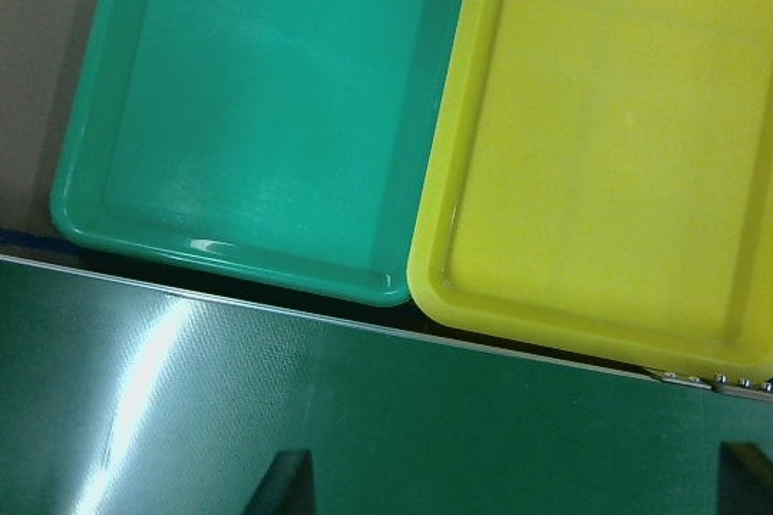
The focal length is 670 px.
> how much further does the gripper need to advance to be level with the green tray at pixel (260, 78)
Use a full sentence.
In the pointing direction, the distance still to close between the jaws and the green tray at pixel (260, 78) is 32.1 cm.
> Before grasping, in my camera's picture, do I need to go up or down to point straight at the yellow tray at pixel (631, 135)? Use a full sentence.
Going by the hand-eye camera, the hand must shift toward the yellow tray at pixel (631, 135) up.
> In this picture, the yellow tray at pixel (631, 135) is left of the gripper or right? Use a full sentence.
Compared with the jaws, the yellow tray at pixel (631, 135) is off to the right.
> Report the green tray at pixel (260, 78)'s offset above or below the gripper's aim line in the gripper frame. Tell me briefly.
It's 12.3 cm up.
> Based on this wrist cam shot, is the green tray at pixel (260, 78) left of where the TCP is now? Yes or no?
yes
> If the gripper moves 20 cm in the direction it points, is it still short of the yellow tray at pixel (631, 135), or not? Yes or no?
yes
